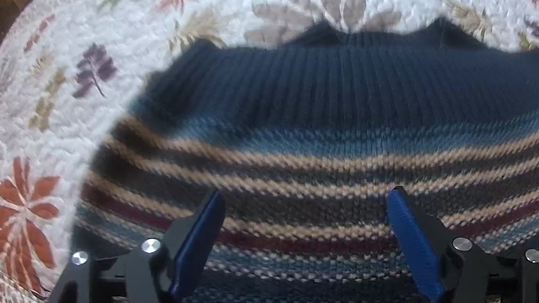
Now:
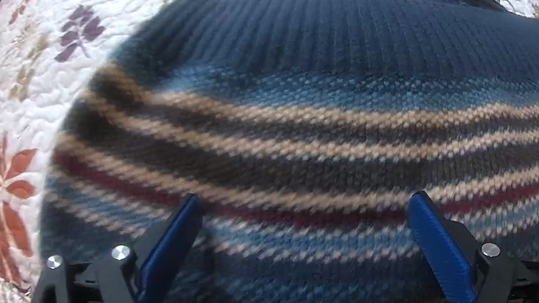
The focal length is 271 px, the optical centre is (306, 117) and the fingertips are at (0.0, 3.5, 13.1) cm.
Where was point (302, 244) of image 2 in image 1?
[285, 266]
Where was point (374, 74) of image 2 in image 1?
[348, 125]
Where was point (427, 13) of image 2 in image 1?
[404, 62]
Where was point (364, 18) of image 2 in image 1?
[345, 72]
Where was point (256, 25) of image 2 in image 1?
[251, 81]
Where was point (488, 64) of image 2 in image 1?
[458, 109]
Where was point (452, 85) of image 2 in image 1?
[420, 132]
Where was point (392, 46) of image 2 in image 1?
[367, 98]
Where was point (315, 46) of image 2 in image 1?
[300, 100]
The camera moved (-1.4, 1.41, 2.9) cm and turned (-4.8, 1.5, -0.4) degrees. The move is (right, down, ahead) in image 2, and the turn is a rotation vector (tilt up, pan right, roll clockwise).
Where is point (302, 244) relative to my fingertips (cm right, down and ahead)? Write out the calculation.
In image 1: (285, 266)
Lens distortion: too large to triangulate
Estimated depth ≈ 10.6 cm
Right of the camera ≈ -0.1 cm
Down from the camera ≈ 5.4 cm
Offset = (right, down, depth) − fingertips = (-0.1, 5.4, 10.6) − (0.0, 3.5, 13.1) = (-0.1, 1.9, -2.5) cm
Between the fingers? maybe
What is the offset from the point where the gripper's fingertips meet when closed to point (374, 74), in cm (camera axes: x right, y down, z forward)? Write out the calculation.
In image 1: (348, 125)
Lens distortion: too large to triangulate
Estimated depth ≈ 14.0 cm
Right of the camera = (x − centre x) × depth ÷ focal length = (374 − 306) × 14.0 ÷ 271 = 3.5 cm
Down from the camera = (y − centre y) × depth ÷ focal length = (74 − 117) × 14.0 ÷ 271 = -2.2 cm
Offset = (right, down, depth) − fingertips = (3.5, -2.2, 14.0) − (0.0, 3.5, 13.1) = (3.5, -5.7, 0.9) cm
Between the fingers? no
